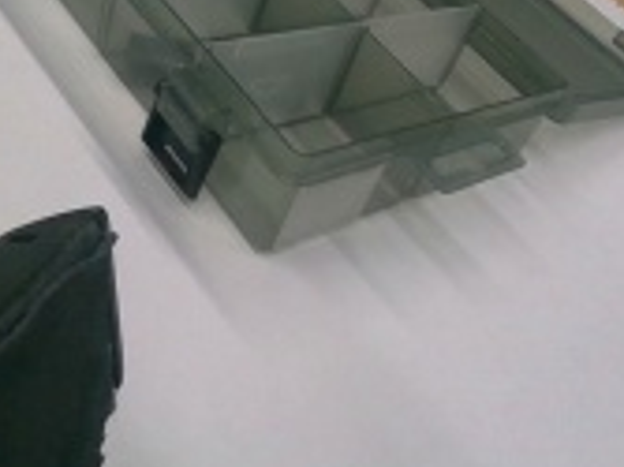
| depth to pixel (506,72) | 0.308m |
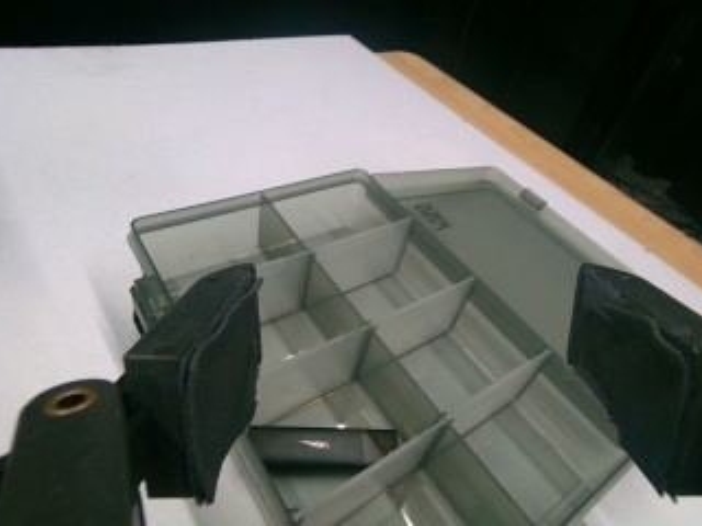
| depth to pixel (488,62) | 1.567m |
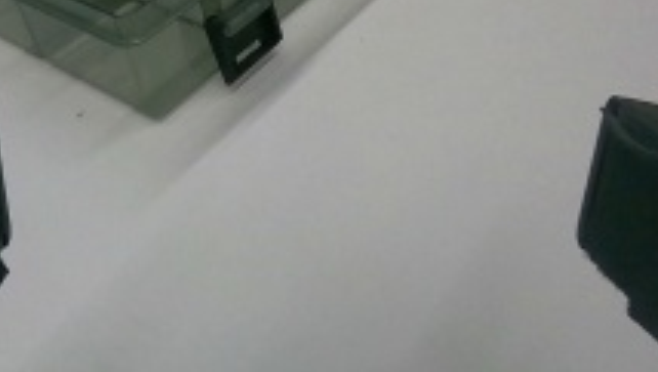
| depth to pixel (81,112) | 0.217m |
